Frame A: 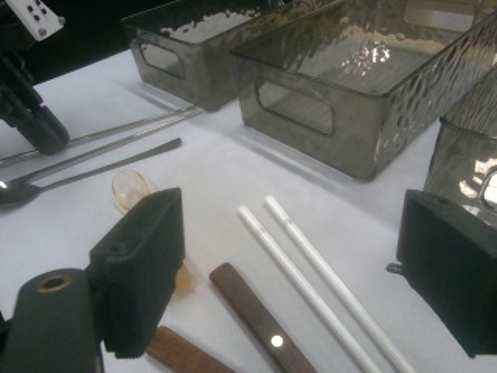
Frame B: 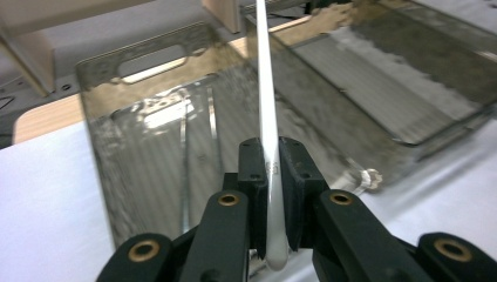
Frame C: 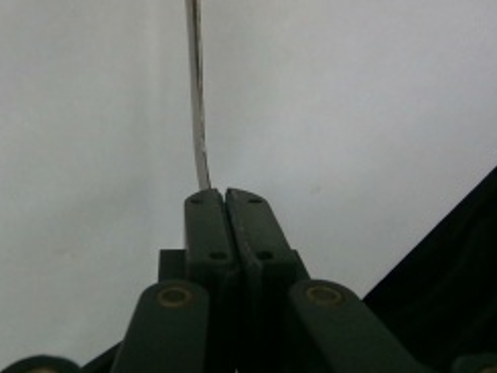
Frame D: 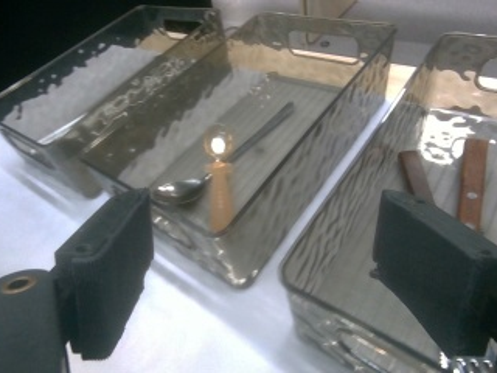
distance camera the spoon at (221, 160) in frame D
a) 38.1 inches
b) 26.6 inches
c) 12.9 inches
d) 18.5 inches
c)
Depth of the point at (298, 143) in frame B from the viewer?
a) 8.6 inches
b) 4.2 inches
b)
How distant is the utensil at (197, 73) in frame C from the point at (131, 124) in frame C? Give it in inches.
1.0 inches
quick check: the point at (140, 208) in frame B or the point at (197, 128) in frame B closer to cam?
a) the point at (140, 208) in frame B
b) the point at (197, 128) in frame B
a)
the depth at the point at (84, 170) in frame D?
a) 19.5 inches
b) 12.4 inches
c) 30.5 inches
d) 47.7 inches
b)
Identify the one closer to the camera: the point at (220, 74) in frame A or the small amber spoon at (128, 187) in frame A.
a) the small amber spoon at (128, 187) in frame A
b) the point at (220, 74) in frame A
a)
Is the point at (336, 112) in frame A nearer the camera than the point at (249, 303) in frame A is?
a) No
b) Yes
a)
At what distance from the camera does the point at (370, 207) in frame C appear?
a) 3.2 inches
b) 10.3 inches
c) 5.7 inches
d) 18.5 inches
c)
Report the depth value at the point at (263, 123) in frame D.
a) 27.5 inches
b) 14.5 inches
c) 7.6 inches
b)
